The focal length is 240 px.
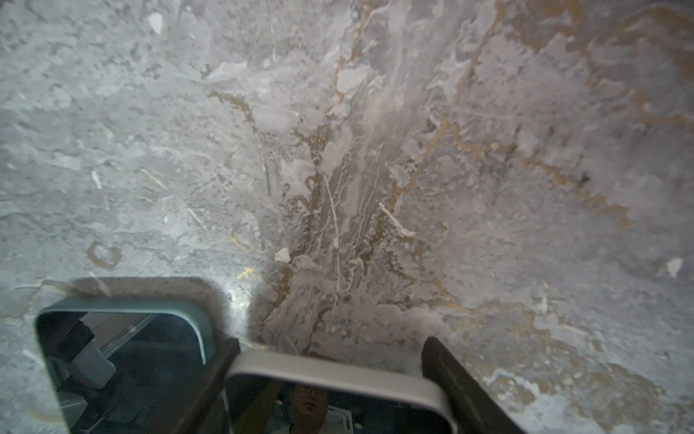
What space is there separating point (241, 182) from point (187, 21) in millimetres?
52

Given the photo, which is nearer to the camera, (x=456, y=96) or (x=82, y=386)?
(x=456, y=96)

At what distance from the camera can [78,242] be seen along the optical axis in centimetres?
10.1

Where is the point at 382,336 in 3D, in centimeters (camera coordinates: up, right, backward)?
(-4.8, 2.1, -10.2)

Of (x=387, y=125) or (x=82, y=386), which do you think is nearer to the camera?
(x=387, y=125)

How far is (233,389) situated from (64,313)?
0.276 ft

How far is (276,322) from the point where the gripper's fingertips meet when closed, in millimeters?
27

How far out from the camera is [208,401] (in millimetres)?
71

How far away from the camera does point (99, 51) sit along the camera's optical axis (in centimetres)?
8.5

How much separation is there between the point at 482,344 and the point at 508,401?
29mm

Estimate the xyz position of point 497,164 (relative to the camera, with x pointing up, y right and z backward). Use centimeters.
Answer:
(1.7, 5.9, -8.6)

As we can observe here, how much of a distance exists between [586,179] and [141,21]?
0.533 feet

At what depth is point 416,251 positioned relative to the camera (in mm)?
94

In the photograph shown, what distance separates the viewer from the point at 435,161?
0.285 feet

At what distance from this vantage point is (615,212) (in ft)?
0.28

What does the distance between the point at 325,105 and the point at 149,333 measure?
0.11 m

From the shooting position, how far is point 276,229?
95 millimetres

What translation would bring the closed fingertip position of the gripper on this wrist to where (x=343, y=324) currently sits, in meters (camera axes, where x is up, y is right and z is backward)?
(0.008, 0.004, -0.006)

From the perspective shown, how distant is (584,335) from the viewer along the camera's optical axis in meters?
0.10

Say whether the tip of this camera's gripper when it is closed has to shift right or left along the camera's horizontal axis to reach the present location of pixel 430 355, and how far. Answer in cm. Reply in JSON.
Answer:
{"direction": "right", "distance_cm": 3.5}

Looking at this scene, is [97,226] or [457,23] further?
[97,226]

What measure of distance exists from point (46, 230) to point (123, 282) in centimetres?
3.7

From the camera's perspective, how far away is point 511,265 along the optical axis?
0.09m

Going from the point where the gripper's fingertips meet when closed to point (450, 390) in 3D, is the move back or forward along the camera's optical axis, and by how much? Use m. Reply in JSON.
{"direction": "back", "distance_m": 0.022}

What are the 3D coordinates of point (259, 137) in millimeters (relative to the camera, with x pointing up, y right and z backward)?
(26, -27, -88)
